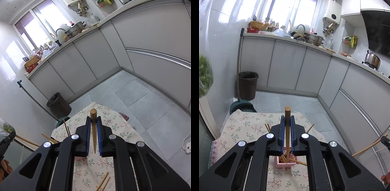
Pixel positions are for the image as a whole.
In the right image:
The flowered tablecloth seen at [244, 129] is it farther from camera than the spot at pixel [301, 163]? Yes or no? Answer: Yes
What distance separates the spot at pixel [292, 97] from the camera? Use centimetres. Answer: 134.1
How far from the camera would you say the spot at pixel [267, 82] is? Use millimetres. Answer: 1191
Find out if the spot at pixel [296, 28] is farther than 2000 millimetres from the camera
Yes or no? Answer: No
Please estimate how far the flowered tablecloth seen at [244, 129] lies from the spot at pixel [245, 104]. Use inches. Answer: 19.1
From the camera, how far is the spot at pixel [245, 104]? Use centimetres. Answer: 81.1
